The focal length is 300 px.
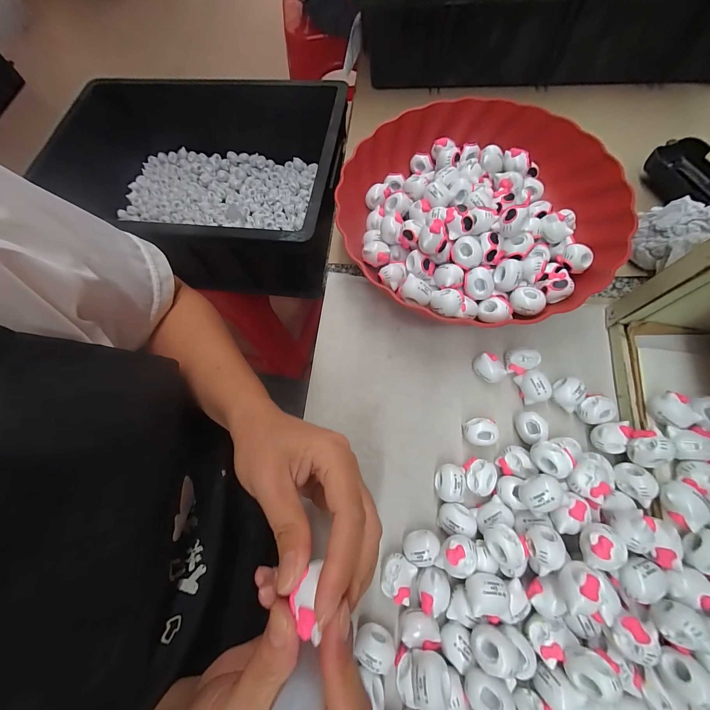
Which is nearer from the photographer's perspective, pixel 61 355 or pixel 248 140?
pixel 61 355

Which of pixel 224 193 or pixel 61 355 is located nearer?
pixel 61 355

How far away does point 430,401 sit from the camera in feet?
0.85

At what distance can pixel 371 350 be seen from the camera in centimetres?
27.6

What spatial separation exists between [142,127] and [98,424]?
78.4 cm

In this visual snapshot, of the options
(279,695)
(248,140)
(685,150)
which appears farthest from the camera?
(248,140)

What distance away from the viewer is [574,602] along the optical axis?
16.7cm

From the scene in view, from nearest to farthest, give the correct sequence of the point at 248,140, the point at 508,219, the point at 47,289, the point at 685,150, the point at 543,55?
the point at 47,289
the point at 508,219
the point at 685,150
the point at 543,55
the point at 248,140

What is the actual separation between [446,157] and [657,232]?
0.19 metres

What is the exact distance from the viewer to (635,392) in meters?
0.24

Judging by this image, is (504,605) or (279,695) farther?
(504,605)

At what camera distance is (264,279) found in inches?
21.82

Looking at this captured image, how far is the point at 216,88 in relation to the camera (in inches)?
23.30

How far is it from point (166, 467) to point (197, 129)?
0.76 metres

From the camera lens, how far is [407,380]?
26.6 cm

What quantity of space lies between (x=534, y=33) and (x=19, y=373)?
0.52 metres

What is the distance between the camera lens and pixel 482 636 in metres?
0.18

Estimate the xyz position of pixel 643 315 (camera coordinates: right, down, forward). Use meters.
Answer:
(0.227, -0.031, 0.238)

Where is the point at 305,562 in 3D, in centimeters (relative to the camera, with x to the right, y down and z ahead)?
(-2.3, 9.6, 13.9)

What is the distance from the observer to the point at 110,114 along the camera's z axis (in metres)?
0.63

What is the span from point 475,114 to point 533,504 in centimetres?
35.9

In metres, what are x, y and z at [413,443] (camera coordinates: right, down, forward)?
(0.048, 0.072, 0.247)

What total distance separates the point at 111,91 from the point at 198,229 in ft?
1.49
